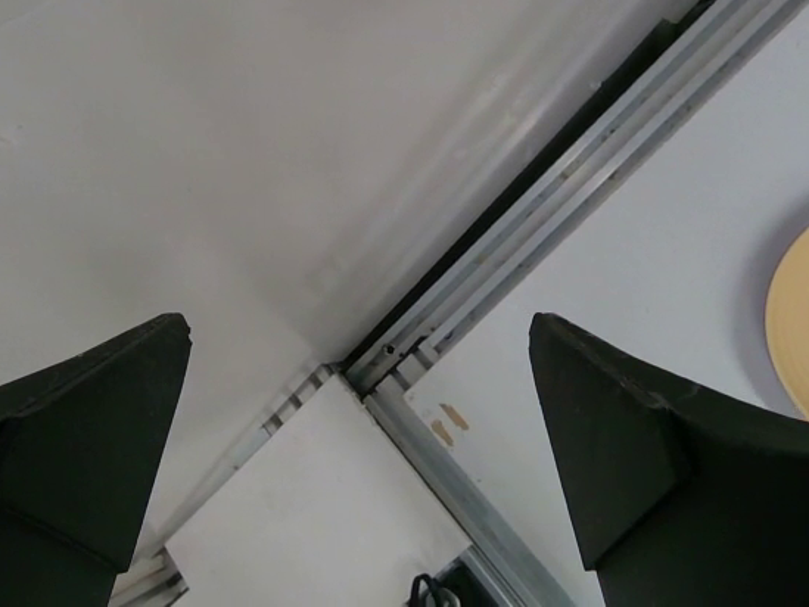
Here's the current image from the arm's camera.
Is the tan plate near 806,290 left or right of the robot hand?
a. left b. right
b
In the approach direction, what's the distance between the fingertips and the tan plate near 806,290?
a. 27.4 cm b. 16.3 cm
b
